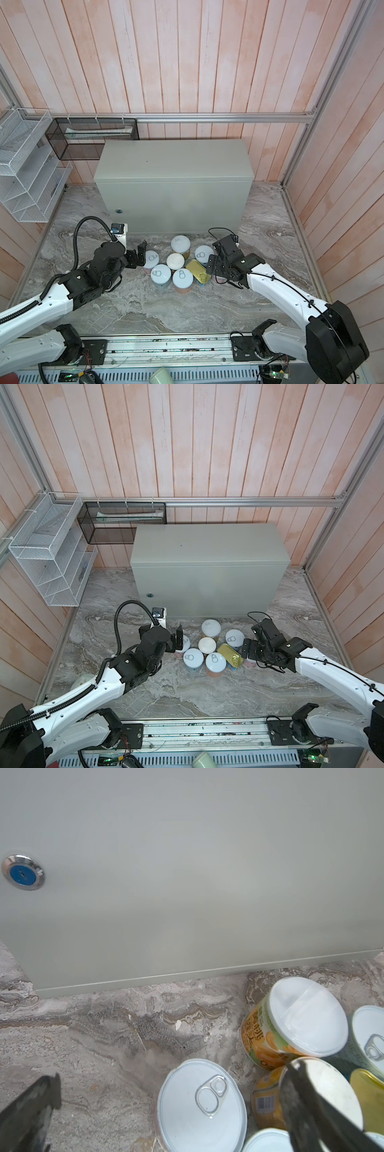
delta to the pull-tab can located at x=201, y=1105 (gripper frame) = right 0.031m, down 0.104m, forward 0.057m
